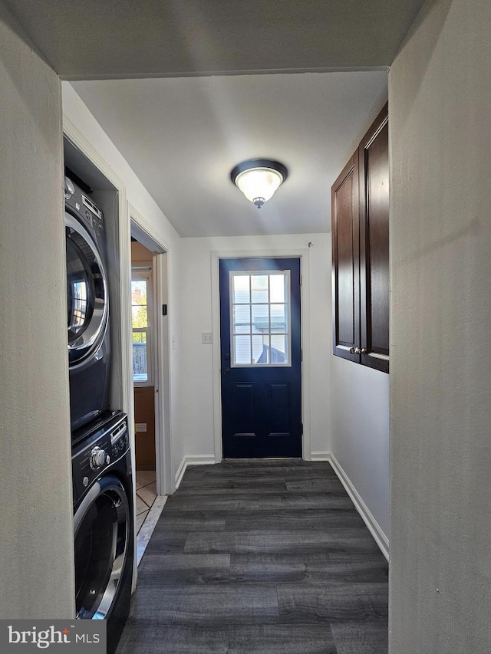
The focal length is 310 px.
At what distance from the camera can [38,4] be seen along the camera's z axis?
51 centimetres

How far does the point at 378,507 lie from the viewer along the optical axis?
189 cm

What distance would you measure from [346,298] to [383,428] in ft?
3.11

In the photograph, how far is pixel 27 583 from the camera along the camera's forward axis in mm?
547

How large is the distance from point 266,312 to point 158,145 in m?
1.83

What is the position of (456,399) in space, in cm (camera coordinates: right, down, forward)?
(33, 11, 48)

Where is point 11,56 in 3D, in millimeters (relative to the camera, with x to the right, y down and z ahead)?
(-404, -466, 528)

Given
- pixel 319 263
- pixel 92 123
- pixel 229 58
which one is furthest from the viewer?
pixel 319 263

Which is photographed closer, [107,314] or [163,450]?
[107,314]

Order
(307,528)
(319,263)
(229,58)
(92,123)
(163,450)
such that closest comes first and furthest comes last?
(229,58) → (92,123) → (307,528) → (163,450) → (319,263)

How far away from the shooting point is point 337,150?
147cm

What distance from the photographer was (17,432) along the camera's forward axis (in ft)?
1.76

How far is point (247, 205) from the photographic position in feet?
7.06

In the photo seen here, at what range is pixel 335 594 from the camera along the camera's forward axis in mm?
1521

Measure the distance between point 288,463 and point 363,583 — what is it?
53.1 inches

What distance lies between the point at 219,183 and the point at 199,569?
7.14 feet

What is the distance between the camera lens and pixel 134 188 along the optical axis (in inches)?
66.2

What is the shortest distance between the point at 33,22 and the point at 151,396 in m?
2.65

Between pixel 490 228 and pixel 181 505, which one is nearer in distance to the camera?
pixel 490 228

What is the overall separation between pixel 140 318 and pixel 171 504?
163cm

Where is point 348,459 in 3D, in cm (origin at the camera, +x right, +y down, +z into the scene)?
(83, 106, 246)

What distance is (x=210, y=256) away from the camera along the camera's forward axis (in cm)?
292

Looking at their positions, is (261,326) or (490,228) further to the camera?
(261,326)
